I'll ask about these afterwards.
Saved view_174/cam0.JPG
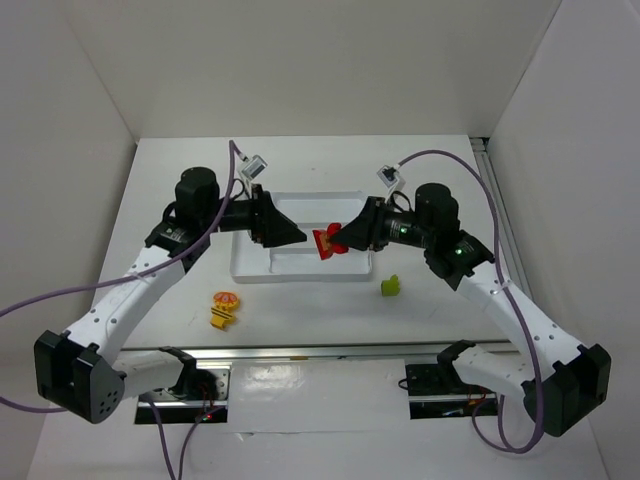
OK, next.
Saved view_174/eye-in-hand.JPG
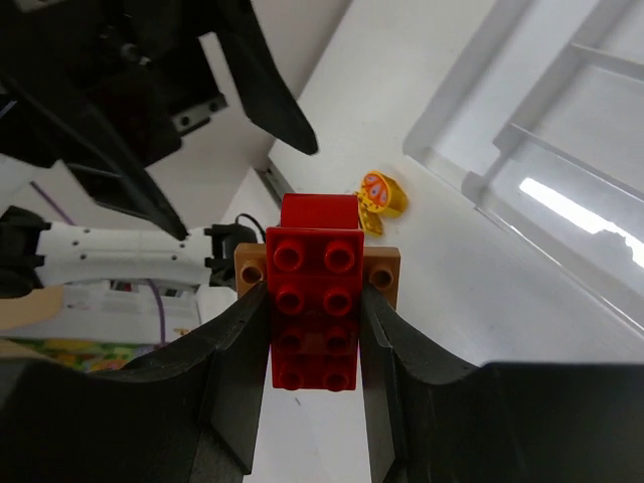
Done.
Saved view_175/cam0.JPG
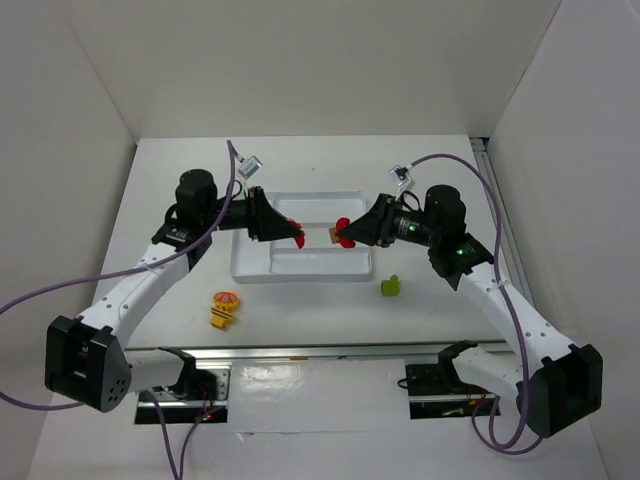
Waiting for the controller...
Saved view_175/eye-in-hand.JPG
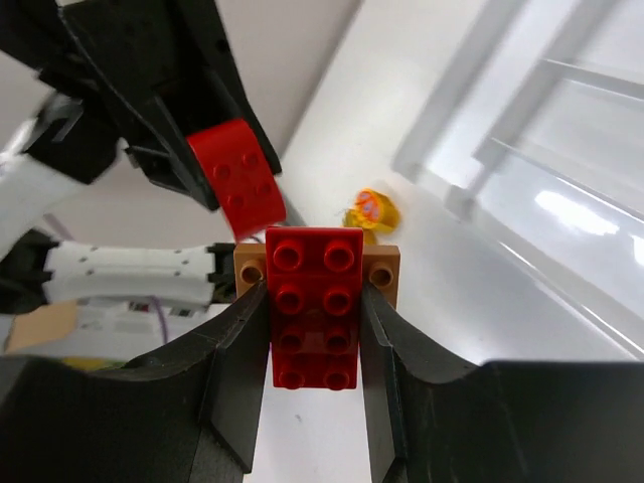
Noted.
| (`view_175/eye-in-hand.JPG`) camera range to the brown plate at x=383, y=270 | 148 mm. |
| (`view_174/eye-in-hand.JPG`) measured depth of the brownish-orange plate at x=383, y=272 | 150 mm. |
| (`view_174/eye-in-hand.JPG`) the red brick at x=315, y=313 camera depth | 138 mm. |
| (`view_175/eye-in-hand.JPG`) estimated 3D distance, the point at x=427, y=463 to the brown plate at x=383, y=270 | 96 mm. |
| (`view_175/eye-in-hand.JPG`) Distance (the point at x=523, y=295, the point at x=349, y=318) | 273 mm. |
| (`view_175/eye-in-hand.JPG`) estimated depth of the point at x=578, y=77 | 353 mm. |
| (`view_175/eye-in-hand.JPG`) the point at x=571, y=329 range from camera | 314 mm. |
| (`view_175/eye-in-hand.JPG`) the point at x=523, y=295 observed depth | 351 mm. |
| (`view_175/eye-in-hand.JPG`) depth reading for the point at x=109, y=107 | 221 mm. |
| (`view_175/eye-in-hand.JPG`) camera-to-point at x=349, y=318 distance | 135 mm. |
